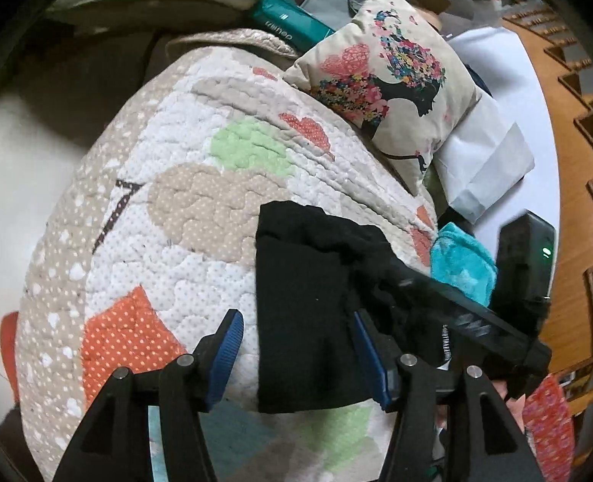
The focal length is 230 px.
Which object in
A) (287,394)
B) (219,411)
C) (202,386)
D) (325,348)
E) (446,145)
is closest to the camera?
(202,386)

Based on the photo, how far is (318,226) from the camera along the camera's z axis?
7.65 inches

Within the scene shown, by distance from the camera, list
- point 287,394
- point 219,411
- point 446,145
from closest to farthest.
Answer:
point 219,411, point 287,394, point 446,145

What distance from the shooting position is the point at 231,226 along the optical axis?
0.179m

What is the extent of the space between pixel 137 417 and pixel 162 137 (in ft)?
0.669

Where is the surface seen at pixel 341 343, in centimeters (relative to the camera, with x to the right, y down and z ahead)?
(3.6, 8.1, 17.3)

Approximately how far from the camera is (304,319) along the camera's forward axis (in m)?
0.170

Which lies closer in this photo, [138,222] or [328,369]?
[138,222]

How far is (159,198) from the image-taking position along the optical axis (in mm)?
150

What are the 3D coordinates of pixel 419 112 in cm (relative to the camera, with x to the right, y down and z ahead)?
(23.2, -24.8, 35.4)

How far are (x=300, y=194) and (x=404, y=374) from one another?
0.210 metres

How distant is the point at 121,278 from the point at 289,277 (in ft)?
0.402

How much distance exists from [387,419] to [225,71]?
509 millimetres

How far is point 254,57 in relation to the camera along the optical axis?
0.999 ft

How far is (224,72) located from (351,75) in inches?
8.08

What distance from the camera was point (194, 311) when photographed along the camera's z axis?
0.455 ft

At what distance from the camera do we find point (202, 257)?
15.5 centimetres

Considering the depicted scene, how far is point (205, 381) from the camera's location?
0.065 metres

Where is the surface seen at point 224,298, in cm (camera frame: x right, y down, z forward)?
(-5.1, 4.0, 15.6)

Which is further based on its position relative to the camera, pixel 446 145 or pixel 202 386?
pixel 446 145

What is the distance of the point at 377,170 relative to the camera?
41.3 centimetres

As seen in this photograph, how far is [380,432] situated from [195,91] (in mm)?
461

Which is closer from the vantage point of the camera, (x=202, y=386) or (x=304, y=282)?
(x=202, y=386)
